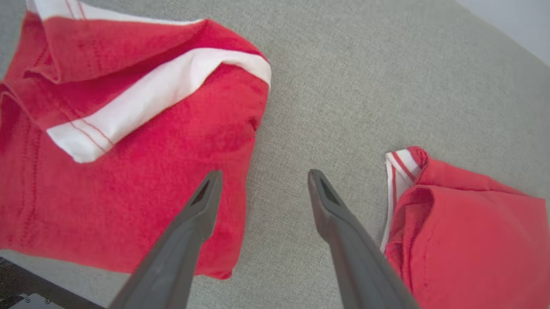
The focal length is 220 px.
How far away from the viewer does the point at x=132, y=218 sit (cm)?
~13.9 cm

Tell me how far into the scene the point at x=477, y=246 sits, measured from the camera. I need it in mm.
~171 mm

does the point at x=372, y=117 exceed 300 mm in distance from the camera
no

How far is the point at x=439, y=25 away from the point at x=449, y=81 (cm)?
~7.1 cm

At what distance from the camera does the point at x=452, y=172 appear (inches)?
~7.8 in

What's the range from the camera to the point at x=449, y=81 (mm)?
~229 mm

